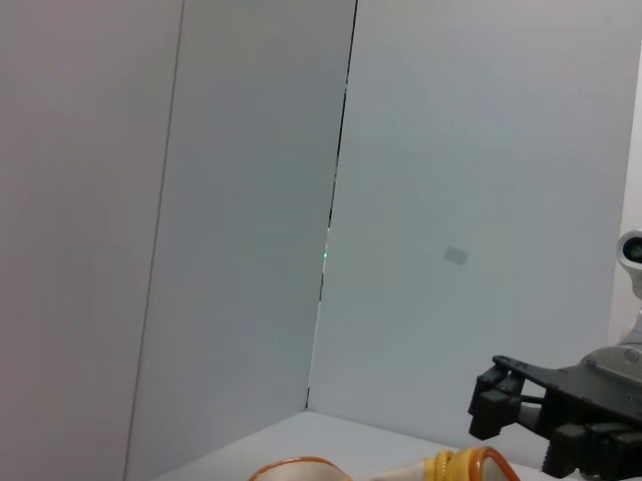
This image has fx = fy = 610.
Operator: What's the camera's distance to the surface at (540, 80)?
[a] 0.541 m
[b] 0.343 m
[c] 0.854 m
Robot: c
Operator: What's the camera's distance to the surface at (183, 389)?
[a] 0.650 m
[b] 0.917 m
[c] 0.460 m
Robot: a
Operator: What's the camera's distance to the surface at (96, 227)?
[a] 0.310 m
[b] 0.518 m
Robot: b
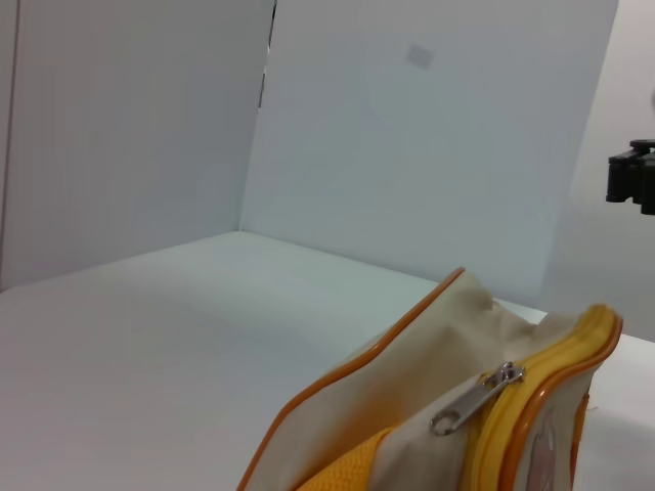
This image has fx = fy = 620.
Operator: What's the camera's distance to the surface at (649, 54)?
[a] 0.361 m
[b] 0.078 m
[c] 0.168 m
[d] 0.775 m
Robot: d
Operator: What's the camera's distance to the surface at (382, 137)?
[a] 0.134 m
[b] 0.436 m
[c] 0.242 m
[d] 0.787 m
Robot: d
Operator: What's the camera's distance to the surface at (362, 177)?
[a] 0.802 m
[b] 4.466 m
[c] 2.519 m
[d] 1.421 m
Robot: a
